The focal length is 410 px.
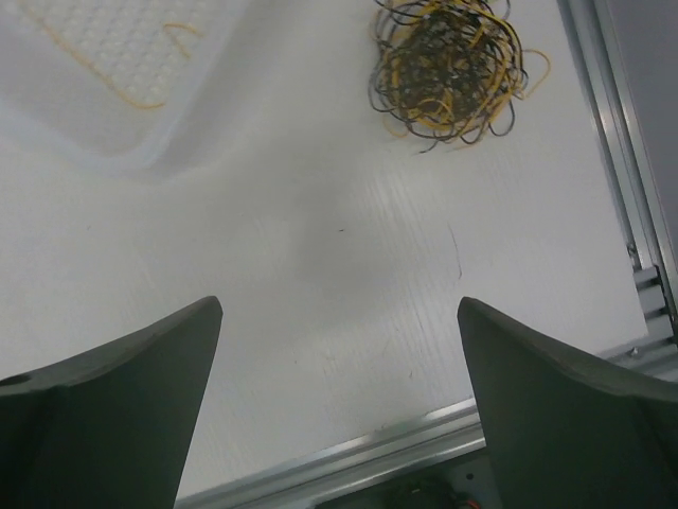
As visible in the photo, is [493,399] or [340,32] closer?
[493,399]

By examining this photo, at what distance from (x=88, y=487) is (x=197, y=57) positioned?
242mm

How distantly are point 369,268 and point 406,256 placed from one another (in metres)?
0.035

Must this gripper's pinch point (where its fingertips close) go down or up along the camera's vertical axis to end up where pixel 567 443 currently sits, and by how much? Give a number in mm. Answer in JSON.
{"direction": "down", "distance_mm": 17}

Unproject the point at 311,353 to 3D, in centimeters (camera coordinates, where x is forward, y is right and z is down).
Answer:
(37.4, -2.7, 8.7)

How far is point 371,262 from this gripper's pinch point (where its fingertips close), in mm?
218

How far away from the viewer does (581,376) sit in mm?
76

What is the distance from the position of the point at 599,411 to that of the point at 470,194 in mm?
313

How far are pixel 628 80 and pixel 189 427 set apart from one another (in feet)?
1.446

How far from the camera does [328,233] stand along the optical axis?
1.188 ft

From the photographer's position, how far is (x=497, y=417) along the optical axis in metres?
0.111

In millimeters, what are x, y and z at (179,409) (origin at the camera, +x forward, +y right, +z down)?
(110, -44, 41)

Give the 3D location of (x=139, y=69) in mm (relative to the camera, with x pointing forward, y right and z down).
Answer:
(330, -164, -151)

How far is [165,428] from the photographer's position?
10.2 centimetres

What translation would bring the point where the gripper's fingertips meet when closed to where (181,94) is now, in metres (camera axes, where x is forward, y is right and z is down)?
(0.099, -0.096, -0.116)

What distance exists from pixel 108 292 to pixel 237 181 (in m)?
0.152

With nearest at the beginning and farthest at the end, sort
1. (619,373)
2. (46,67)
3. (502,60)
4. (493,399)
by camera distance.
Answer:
(619,373) < (493,399) < (502,60) < (46,67)

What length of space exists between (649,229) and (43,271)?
544mm

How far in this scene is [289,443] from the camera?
38.5 cm

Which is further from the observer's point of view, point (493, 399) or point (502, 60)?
point (502, 60)

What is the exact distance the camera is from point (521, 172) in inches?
14.19

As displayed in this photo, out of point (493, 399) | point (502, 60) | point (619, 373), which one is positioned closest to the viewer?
point (619, 373)

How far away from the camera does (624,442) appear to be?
0.200 ft

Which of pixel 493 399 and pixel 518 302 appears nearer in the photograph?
pixel 493 399

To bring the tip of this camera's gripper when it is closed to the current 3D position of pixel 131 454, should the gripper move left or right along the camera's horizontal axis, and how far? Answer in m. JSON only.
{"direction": "left", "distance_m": 0.043}

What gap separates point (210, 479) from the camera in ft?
1.270

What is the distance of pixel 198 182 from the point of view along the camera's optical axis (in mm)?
355
